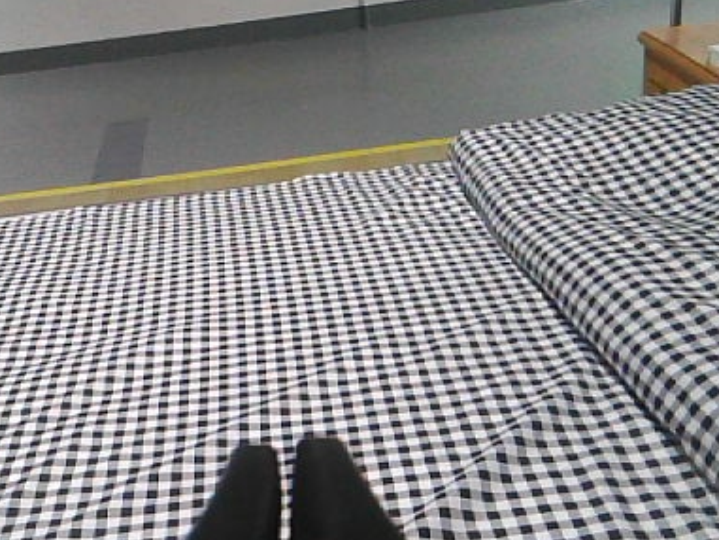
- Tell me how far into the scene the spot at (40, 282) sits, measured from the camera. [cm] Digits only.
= 124.3
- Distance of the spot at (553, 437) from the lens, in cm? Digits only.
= 84.7
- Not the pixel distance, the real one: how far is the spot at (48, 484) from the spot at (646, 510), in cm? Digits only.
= 51.9
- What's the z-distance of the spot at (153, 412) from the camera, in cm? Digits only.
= 93.7
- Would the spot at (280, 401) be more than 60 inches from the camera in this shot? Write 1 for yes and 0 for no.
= 0
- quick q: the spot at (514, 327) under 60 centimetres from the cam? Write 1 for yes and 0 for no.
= 0
